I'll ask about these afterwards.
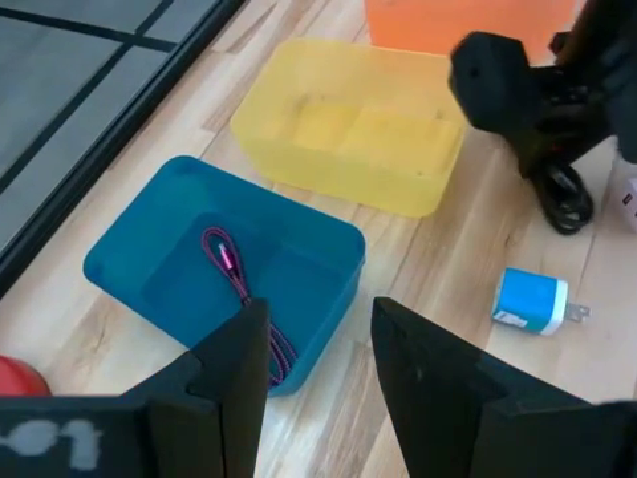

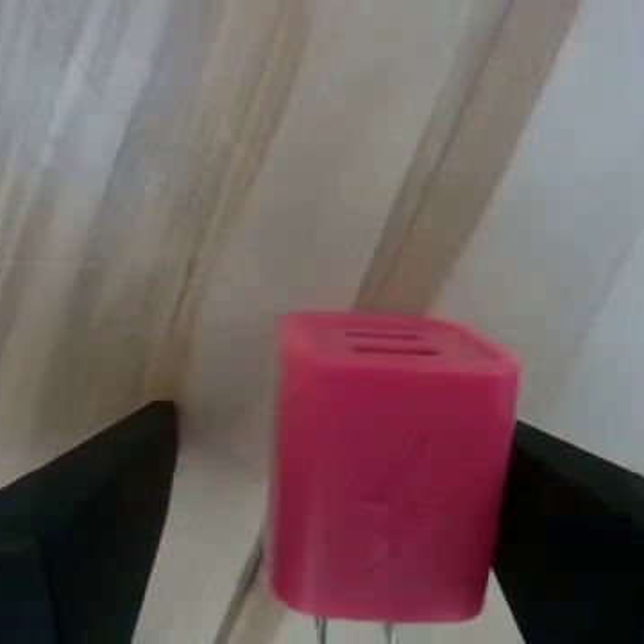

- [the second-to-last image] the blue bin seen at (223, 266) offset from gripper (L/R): 63 millimeters left.
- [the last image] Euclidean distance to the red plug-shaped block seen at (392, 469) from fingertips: 30 millimeters.
